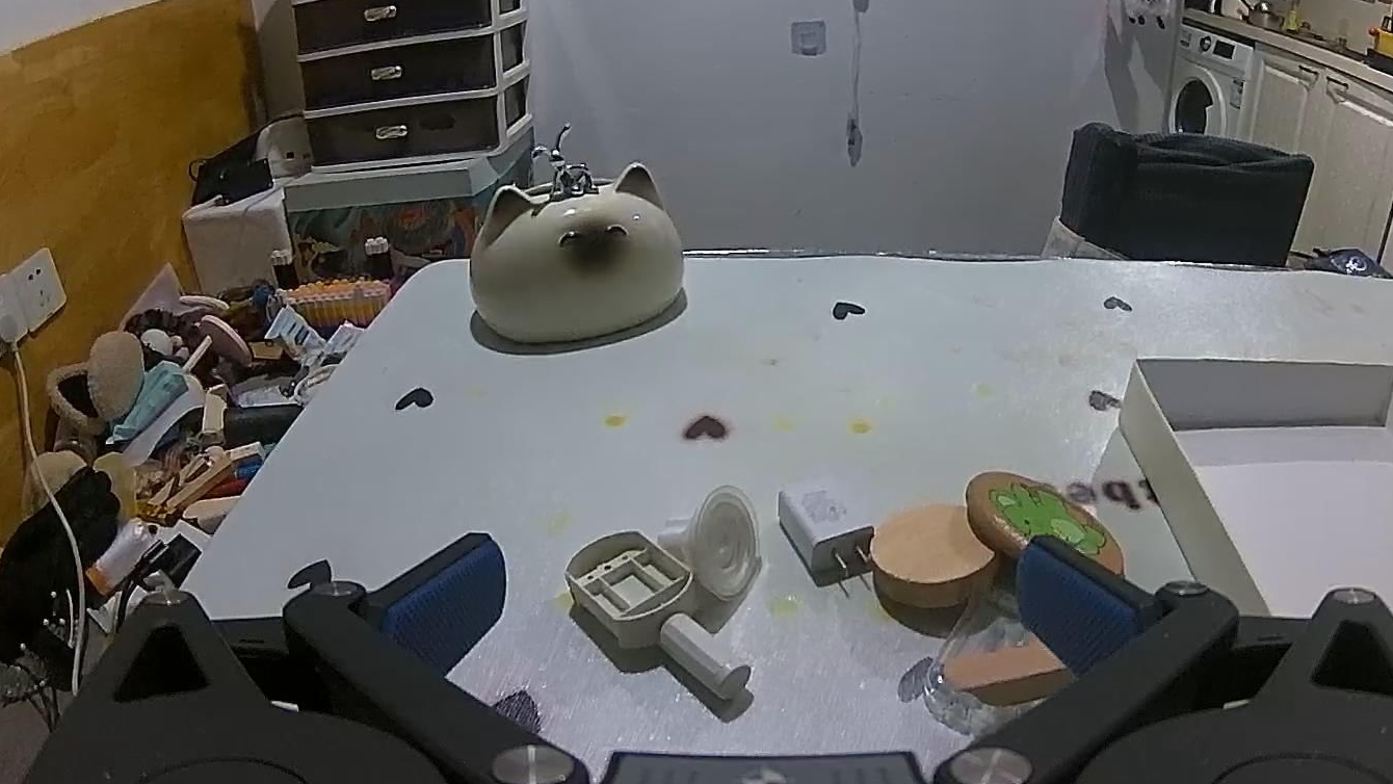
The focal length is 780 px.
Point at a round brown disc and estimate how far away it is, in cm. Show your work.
Location: (927, 556)
Edge pixels: (874, 575), (982, 542)
Span in the image = sqrt((982 - 874)^2 + (575 - 542)^2) = 113 px
Real span ≈ 5.6 cm
Depth = focal length * real span / span in the image = 780 * 5.6 / 113 = 38.7 cm
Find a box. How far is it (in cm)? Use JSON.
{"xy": [1296, 481], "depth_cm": 43.4}
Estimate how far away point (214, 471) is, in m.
0.697
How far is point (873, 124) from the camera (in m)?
1.250
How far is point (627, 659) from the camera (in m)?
0.343
